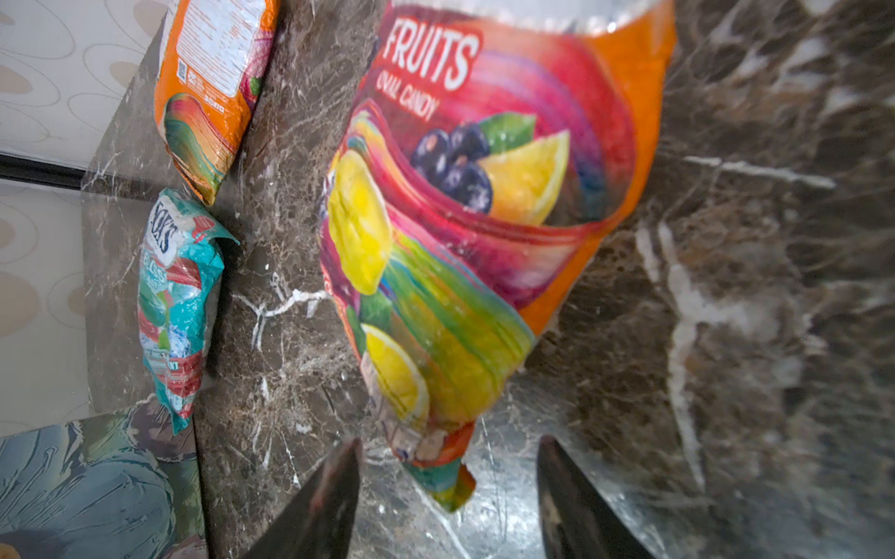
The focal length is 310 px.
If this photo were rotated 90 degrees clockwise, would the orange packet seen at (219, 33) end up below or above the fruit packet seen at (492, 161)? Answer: above
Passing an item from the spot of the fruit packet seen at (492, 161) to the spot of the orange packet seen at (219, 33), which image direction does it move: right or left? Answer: left
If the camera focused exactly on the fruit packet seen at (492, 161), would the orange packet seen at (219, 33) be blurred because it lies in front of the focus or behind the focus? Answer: behind the focus
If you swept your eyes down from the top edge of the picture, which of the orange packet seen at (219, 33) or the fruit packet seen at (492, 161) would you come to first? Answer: the orange packet
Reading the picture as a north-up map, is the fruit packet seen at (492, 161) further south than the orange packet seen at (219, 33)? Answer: yes
